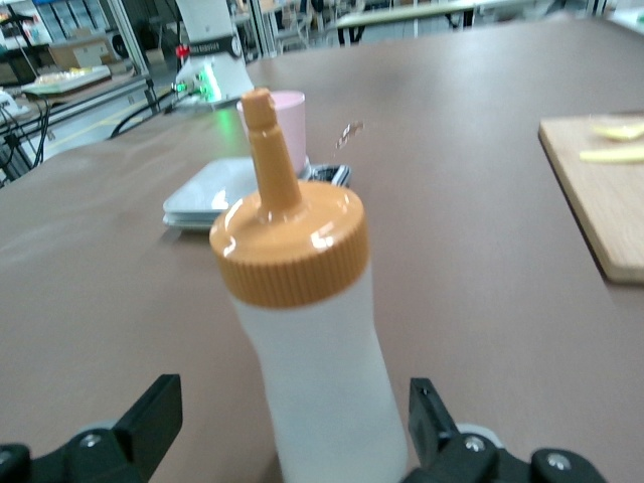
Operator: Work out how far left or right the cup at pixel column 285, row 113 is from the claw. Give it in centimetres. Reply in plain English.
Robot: Compared with the fingertips, the cup at pixel column 285, row 113 sits off to the side by 3 centimetres to the left.
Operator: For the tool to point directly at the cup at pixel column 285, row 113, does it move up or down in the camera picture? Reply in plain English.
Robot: To point right at the cup at pixel column 285, row 113, the image-frame shift for the gripper is up.
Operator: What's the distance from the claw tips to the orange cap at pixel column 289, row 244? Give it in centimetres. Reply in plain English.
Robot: Right now, the orange cap at pixel column 289, row 244 is 8 centimetres from the gripper tips.
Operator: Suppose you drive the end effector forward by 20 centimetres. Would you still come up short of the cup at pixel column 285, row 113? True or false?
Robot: true
